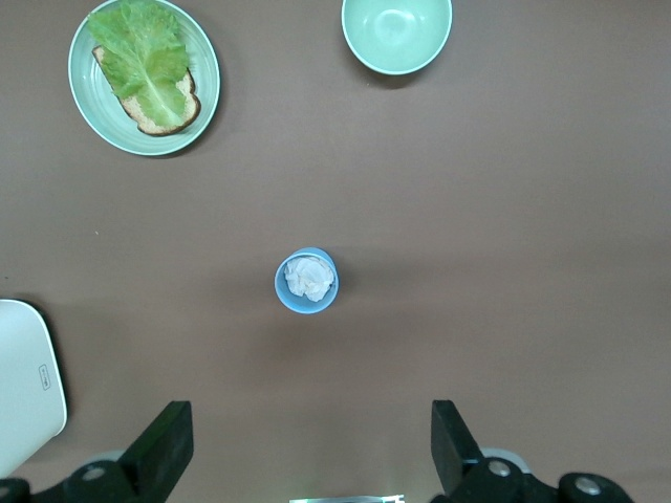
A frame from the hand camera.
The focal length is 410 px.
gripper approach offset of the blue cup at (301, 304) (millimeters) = 376
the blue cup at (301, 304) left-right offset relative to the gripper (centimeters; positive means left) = 4.0
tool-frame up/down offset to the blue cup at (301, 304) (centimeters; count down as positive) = 3.5
